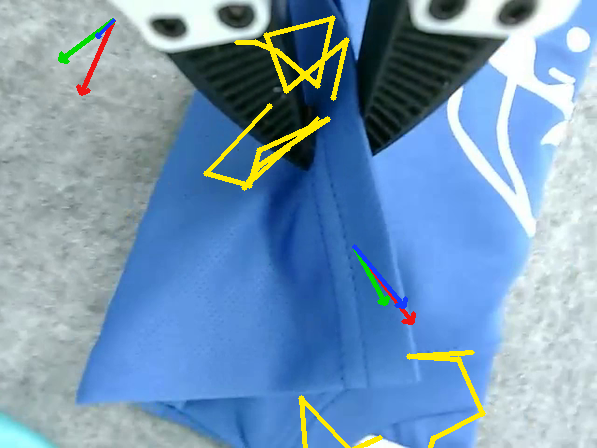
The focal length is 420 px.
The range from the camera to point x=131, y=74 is 15.6 centimeters.
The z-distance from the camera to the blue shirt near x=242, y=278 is 13.4 centimeters.
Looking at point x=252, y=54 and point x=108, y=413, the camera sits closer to point x=252, y=54.
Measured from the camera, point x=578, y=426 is 18.8 centimeters away.
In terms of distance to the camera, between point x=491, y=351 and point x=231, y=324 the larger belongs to point x=491, y=351.
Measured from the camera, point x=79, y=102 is 15.2 centimeters away.
